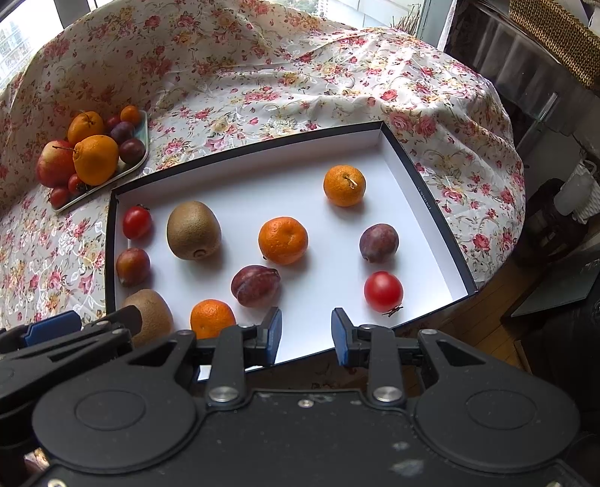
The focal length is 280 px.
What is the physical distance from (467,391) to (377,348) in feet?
0.107

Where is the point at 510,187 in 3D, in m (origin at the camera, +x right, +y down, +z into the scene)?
(0.288, -0.082, 0.316)

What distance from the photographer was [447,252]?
0.237 metres

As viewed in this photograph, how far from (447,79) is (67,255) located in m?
0.582

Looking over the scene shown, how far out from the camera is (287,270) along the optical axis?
251 millimetres

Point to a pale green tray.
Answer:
(113,180)

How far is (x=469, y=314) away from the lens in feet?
2.046

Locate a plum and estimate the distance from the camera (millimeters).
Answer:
(255, 285), 217 millimeters

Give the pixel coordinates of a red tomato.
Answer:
(383, 291)

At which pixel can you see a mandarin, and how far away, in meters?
(212, 318), 0.201 meters

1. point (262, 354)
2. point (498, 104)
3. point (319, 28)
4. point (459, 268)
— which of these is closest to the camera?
point (262, 354)

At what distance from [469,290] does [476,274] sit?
68 millimetres

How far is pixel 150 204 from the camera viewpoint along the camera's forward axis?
278mm

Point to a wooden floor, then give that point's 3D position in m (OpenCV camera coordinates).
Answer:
[488, 318], at (0.482, 0.197, 0.617)

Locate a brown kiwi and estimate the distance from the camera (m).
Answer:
(150, 311), 0.197 m

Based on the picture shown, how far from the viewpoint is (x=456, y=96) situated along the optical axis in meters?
0.288

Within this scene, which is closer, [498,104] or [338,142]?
[338,142]

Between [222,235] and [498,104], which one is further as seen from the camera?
[498,104]

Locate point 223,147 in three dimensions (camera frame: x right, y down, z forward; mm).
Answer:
(-103, -120, 316)

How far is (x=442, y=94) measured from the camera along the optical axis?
295mm

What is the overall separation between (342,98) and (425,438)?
0.353 meters

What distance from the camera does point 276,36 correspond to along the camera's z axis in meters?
0.406

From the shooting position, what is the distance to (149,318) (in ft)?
0.637
